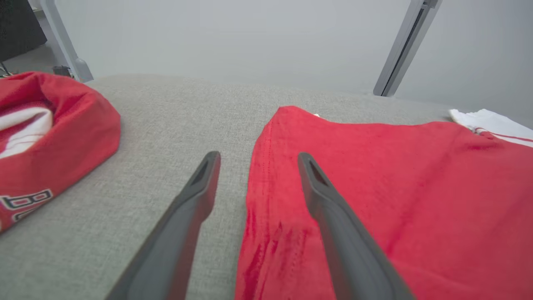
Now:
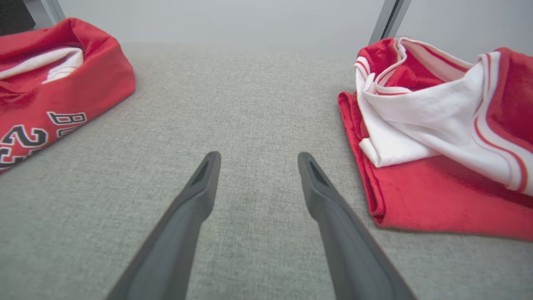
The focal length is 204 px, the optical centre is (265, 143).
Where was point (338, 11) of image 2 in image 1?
[348, 41]
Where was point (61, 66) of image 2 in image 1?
[23, 133]
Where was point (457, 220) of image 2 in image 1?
out of view
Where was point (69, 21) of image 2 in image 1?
[36, 78]
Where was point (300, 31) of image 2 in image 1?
[308, 60]
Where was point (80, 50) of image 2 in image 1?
[48, 111]
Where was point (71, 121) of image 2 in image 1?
[32, 202]
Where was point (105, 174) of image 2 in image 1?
[63, 288]
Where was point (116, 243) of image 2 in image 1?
out of view
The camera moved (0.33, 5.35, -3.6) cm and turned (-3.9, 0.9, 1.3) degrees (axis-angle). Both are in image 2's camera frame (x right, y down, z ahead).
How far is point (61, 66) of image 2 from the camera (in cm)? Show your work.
Match in image 1: (23, 133)
Lens distortion: too large to triangulate
Depth ≈ 16.5 cm
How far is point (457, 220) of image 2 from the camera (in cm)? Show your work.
Match in image 1: out of view, so can't triangulate
Depth ≈ 12.0 cm
